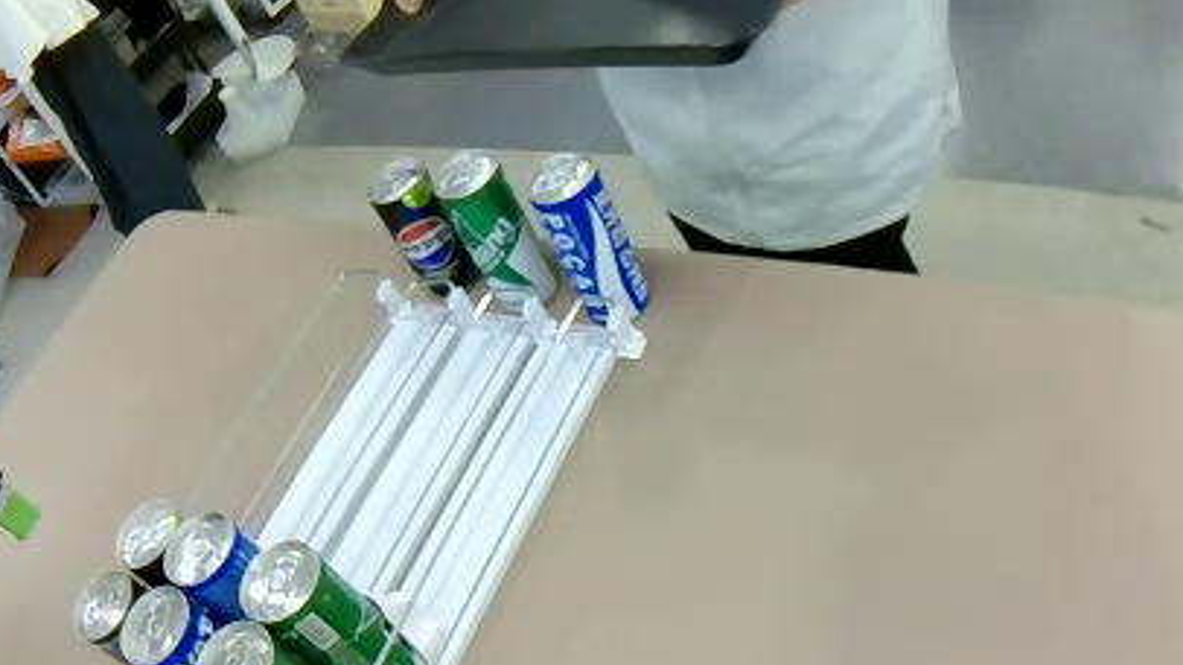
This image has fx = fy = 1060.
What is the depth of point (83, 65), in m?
2.220
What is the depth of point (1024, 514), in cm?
60.4
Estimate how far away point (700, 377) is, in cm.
73.8
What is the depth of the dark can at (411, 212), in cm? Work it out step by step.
Real span ≈ 11.0 cm
Edges: (388, 164), (448, 288)
Apparent span = √((448 - 388)² + (288 - 164)²) = 138 px
Depth = focal length · real span / apparent span = 1060 · 11.0 / 138 = 84.5 cm
